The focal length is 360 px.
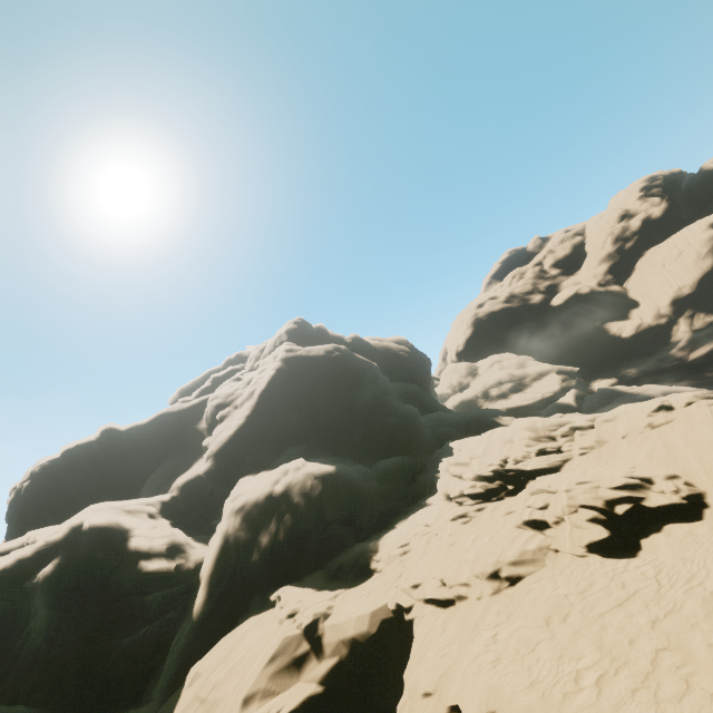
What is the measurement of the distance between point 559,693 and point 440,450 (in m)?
27.1

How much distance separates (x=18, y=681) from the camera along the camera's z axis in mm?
21188

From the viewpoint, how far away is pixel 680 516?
11773mm

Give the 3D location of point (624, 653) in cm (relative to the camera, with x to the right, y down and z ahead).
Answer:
(541, 600, 720)

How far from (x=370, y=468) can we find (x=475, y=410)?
22.2 meters

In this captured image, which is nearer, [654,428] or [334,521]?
[654,428]

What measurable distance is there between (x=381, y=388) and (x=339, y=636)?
35104 mm

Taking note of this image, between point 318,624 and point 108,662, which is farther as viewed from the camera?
point 108,662

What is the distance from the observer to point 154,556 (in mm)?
22906

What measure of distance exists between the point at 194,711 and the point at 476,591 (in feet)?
43.8

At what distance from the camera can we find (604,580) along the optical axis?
1041cm

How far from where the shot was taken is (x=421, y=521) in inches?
837

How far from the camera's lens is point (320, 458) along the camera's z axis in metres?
31.1

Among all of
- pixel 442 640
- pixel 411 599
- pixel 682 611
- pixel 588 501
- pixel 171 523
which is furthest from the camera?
pixel 171 523

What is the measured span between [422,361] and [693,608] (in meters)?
61.2

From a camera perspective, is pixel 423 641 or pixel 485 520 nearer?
pixel 423 641

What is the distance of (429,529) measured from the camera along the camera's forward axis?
65.8 ft

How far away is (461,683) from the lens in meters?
8.68

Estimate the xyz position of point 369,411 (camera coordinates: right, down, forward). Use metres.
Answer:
(1.50, 6.48, 41.88)

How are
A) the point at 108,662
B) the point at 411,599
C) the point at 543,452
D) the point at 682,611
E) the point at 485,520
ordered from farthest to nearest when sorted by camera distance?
the point at 108,662 > the point at 543,452 > the point at 485,520 > the point at 411,599 > the point at 682,611

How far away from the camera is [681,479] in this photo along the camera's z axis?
12.4 meters

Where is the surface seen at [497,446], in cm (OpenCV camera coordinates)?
(892, 568, 2256)

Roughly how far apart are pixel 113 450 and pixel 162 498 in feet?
59.9
